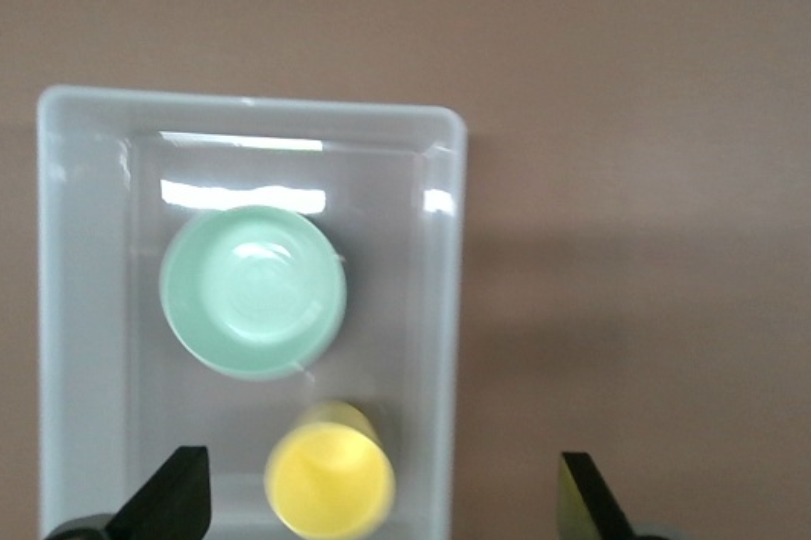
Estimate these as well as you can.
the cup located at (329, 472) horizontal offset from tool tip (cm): left 5.9
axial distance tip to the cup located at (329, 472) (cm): 25.7
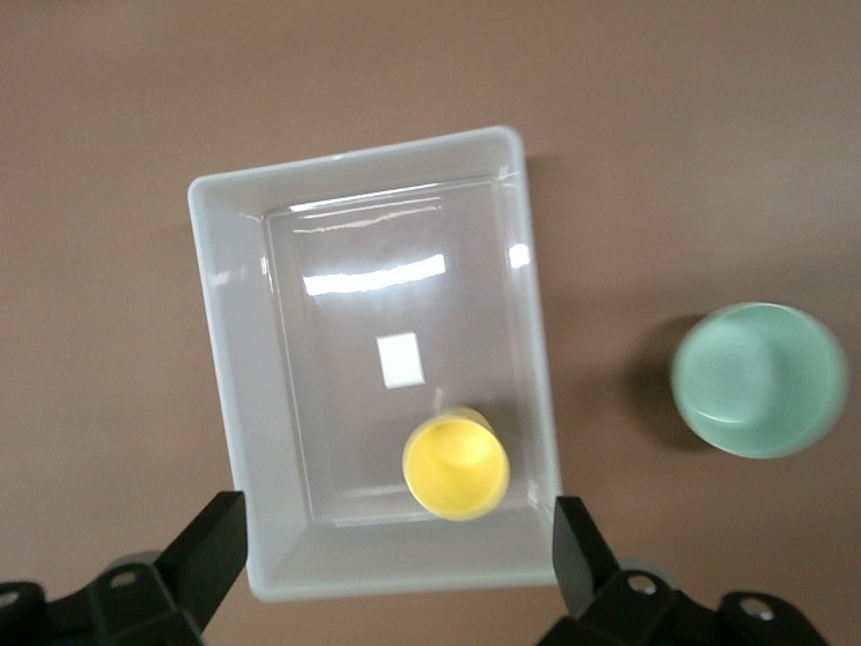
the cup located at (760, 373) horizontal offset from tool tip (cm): right 28.6
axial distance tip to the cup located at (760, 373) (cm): 27.5
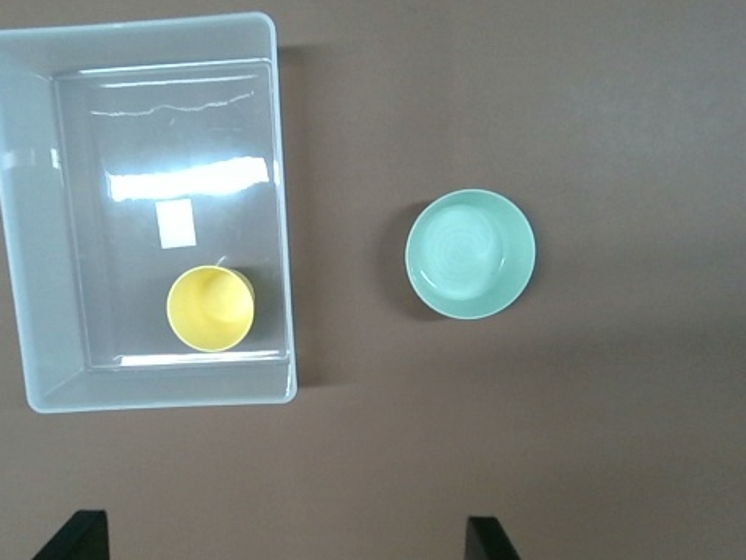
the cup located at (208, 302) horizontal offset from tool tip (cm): left 10.4
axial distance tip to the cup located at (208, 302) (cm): 42.4
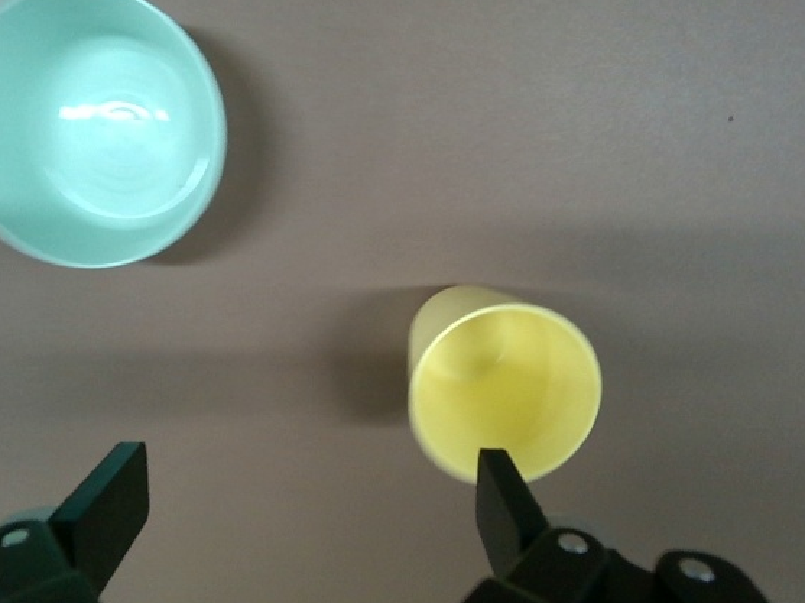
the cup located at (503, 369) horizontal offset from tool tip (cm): right 9.1
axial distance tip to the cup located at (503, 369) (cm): 12.8
